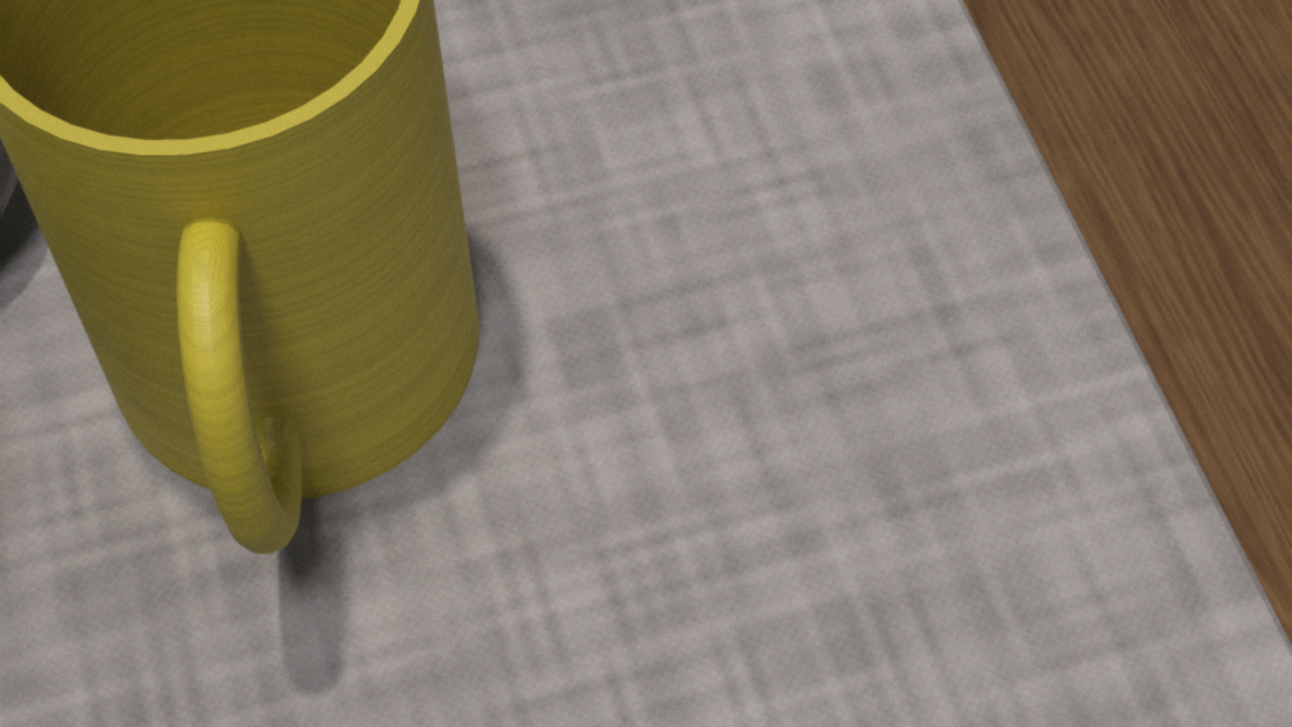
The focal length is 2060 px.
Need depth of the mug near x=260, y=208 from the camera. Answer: The camera is 33.9 cm from the mug near x=260, y=208.
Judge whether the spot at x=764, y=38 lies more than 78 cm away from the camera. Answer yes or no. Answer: no
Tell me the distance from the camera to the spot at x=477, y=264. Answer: The depth is 45.2 cm.
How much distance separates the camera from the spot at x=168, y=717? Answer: Looks like 39.6 cm.
